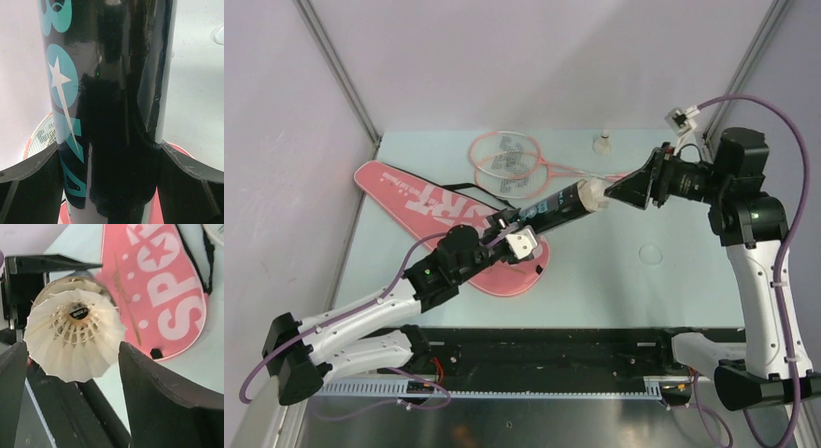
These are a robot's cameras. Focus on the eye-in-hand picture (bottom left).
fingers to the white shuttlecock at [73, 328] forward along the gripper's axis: 3 centimeters.
